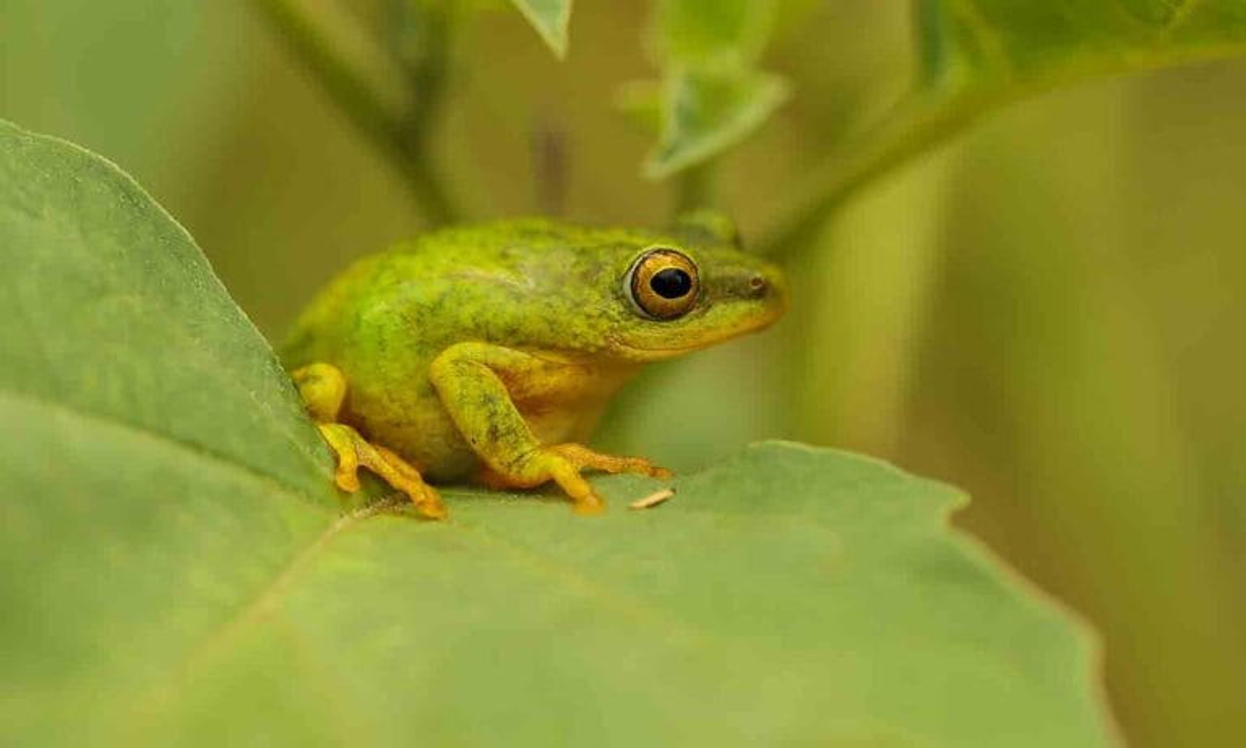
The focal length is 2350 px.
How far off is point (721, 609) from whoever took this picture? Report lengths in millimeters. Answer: about 85 millimeters
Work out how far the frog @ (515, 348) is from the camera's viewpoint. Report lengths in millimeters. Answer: about 116 millimeters
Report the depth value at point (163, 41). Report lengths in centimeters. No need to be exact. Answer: about 14 centimeters
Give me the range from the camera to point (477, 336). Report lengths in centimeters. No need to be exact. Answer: about 11 centimeters
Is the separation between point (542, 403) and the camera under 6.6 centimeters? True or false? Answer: false
